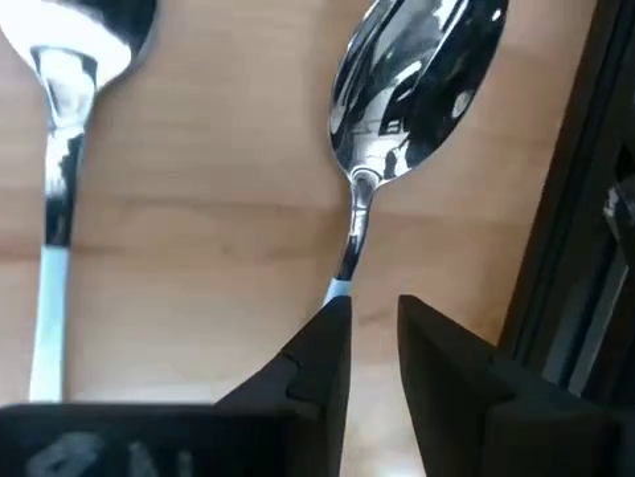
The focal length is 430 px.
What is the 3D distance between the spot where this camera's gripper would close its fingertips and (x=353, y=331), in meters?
0.013

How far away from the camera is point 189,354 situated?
106 millimetres

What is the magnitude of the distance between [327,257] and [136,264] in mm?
44

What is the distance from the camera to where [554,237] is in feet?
0.394

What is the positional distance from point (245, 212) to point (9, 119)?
0.046 meters

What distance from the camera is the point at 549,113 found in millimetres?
115

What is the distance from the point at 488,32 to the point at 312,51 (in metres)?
0.039

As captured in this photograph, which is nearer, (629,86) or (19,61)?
(19,61)

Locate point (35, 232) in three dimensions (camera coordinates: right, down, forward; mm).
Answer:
(-56, -1, 87)

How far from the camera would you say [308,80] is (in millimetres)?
93

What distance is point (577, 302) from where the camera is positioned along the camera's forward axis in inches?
4.82

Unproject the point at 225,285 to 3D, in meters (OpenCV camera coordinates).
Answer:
(-0.022, 0.011, 0.103)

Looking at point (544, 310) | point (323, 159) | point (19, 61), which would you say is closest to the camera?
point (19, 61)

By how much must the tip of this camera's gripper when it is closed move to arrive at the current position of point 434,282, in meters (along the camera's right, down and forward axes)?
(0.018, -0.006, 0.013)

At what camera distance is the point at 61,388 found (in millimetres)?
97

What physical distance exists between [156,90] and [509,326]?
119 mm

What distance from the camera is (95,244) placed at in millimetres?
91

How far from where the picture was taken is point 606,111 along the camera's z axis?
0.107 m

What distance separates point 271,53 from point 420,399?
0.250 feet

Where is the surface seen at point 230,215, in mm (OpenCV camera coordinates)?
(-19, -5, 98)

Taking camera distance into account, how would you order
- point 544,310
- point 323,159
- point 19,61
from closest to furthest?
point 19,61
point 323,159
point 544,310

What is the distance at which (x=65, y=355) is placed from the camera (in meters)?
0.097

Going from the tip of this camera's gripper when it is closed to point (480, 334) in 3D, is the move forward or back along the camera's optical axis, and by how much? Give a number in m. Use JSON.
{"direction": "forward", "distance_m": 0.026}

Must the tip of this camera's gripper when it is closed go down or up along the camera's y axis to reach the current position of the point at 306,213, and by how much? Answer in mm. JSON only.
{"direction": "up", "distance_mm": 25}

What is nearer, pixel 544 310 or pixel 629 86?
pixel 629 86

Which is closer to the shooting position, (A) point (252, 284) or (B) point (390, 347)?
(A) point (252, 284)

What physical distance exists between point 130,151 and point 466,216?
0.085 metres
